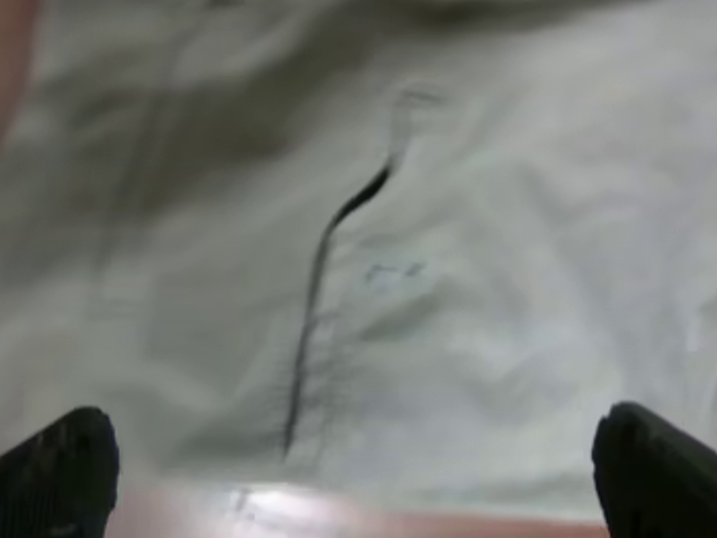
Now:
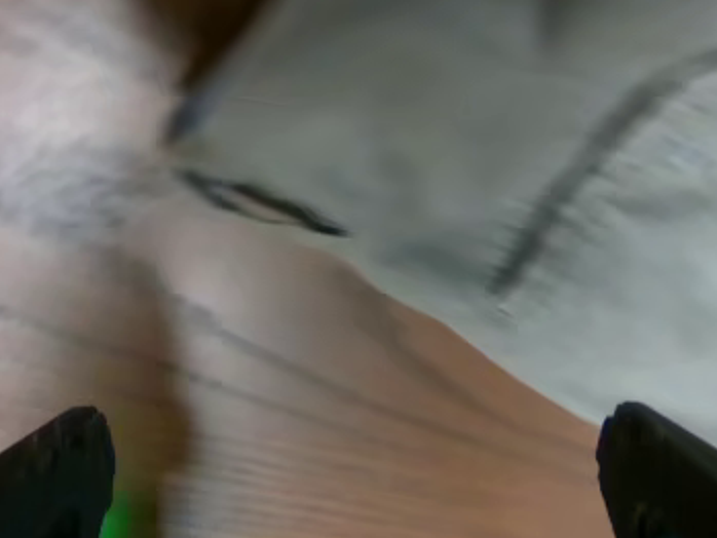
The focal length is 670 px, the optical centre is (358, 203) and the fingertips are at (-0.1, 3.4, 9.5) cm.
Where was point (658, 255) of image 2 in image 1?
[421, 360]
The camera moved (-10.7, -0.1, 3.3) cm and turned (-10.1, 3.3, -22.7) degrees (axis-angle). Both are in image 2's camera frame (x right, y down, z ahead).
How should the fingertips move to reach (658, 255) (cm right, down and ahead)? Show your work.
In image 1: (421, 360)
Lens distortion: small
Without the rotation = (421, 360) rotated by (10.1, -3.3, 22.7) degrees = (341, 246)
Shift in x = 341 - 658 = -317 px
Pixels from centre = 341 - 358 = -17 px
Depth = (focal length * move right - pixels from centre * move ahead) / shift = (670 * (-10.7) - (-17) * 3.3) / (-317) = (-7169 - (-56.1)) / (-317) = -7112.9 / (-317) = 22.4 cm
Right of the camera = (x - centre x) * depth / focal length = (658 - 358) * 22.4 / 670 = 10.0 cm
Down from the camera = (y - centre y) * depth / focal length = (255 - 203) * 22.4 / 670 = 1.7 cm
Offset = (right, down, depth) - fingertips = (10.0, 1.7, 22.4) - (-0.1, 3.4, 9.5) = (10.1, -1.7, 12.9) cm
Would closing now pinch that exact spot? no
